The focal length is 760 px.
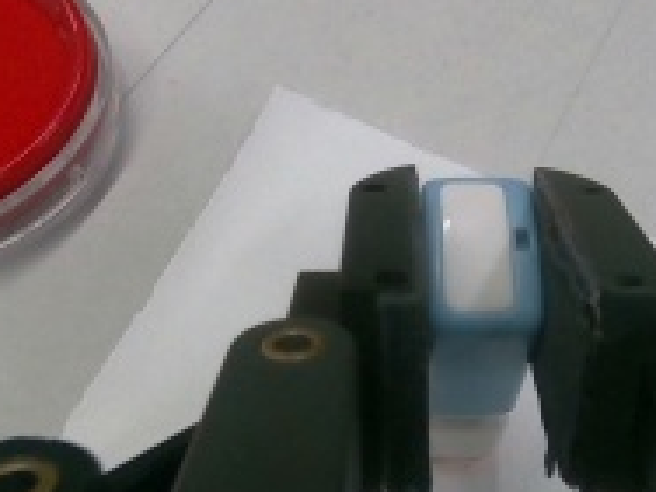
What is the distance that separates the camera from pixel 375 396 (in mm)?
86

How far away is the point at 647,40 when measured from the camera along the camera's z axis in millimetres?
184

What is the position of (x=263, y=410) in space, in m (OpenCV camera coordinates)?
(-0.006, 0.015, 0.070)

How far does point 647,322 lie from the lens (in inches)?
3.11

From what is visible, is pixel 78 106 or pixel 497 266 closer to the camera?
pixel 497 266

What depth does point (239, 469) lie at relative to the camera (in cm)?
6.2

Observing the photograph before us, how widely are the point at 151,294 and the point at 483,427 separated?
7.3 cm

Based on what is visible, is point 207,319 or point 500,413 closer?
point 500,413

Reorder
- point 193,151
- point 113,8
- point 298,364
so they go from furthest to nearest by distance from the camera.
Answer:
point 113,8, point 193,151, point 298,364

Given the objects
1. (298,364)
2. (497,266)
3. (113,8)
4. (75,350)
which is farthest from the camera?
(113,8)

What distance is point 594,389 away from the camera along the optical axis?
3.22 inches

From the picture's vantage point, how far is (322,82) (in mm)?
183

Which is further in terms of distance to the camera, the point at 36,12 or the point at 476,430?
the point at 36,12

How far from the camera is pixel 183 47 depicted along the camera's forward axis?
0.626ft

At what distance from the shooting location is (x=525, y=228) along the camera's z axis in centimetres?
10.2

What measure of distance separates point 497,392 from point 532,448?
0.033m

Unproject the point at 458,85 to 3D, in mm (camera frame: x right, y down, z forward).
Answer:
(31, -38, 180)

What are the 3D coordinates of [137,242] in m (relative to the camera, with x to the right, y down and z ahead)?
(-0.039, 0.000, 0.163)

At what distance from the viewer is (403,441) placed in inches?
3.44

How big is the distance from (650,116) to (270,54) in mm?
91

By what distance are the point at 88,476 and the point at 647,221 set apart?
0.429ft

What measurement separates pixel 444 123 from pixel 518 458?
7.9 cm

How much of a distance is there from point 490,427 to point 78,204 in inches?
3.94
